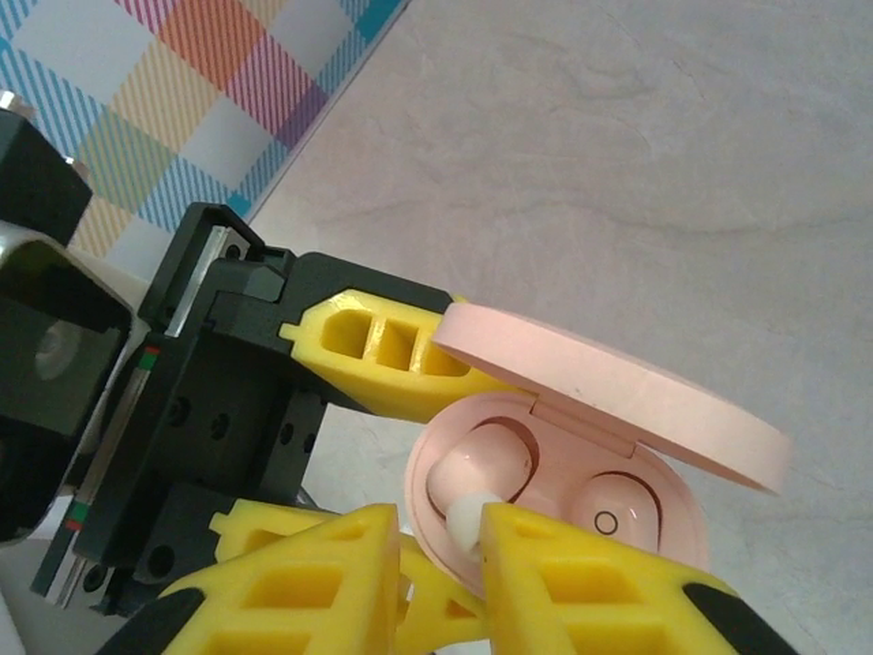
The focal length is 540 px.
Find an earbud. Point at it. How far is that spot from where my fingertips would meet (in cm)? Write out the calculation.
Where the fingertips would meet: at (438, 531), depth: about 9.3 cm
Earbud: at (486, 470), depth: about 10.5 cm
Forward = object depth - fingertip depth = 10.5 - 9.3 = 1.2 cm
Right of the fingertips: about 0.9 cm
Down from the fingertips: about -0.8 cm
Straight-line distance = sqrt(forward^2 + right^2 + down^2) = sqrt(1.2^2 + 0.9^2 + (-0.8)^2) = 1.7 cm
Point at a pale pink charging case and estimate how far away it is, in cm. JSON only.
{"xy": [592, 412], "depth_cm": 7.6}
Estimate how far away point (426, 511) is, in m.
0.110
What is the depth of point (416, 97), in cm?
57.2
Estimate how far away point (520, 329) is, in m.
0.080
